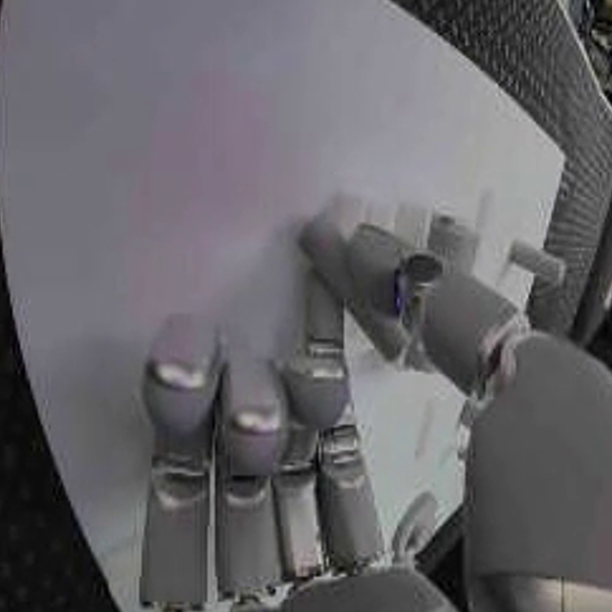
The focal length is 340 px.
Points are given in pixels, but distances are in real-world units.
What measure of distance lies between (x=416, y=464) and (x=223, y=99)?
24.2 centimetres

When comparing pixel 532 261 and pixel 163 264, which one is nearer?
pixel 163 264

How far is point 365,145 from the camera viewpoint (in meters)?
0.130

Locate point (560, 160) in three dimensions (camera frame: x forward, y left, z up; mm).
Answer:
(251, -229, 121)

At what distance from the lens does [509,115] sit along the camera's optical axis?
17.9 cm

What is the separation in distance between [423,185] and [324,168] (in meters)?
0.058

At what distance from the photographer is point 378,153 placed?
134 mm

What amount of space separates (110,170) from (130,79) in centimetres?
2.0

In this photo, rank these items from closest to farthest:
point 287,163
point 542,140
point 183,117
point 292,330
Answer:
1. point 183,117
2. point 287,163
3. point 292,330
4. point 542,140

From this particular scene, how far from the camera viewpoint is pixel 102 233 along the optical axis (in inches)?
3.52

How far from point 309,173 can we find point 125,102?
64 millimetres

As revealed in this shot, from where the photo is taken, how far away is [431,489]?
29.0 cm

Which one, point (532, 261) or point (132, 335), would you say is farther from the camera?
point (532, 261)

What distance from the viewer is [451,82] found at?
144mm

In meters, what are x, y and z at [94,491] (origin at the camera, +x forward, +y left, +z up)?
(0.105, 0.079, -0.049)

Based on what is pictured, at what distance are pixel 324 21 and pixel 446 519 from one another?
46.0 cm

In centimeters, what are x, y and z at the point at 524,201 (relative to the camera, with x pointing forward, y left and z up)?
(22.5, -16.6, 7.2)

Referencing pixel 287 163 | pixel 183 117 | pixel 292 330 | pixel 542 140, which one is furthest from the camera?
pixel 542 140

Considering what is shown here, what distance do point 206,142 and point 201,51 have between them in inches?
0.85

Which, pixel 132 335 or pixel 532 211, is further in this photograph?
pixel 532 211

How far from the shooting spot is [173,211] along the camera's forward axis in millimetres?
99

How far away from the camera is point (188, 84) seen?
0.297 ft

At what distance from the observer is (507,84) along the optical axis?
17.4 cm
